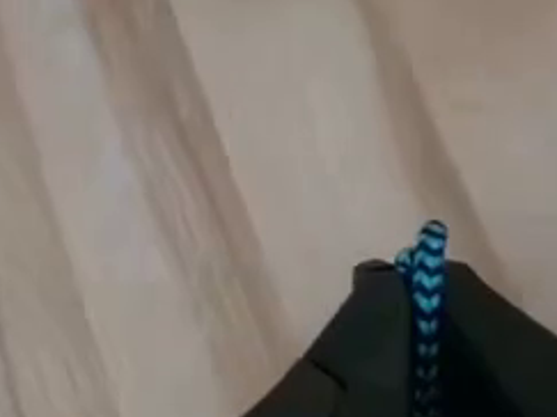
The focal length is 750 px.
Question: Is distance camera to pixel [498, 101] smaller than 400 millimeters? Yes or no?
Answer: yes

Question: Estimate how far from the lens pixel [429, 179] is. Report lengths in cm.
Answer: approx. 15.6 centimeters

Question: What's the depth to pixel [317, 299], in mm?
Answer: approx. 162 millimeters

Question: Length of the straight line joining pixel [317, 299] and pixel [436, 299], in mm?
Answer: approx. 72 millimeters

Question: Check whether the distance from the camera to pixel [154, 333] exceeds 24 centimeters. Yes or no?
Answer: no

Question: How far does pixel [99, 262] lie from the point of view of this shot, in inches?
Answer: approx. 7.1 inches

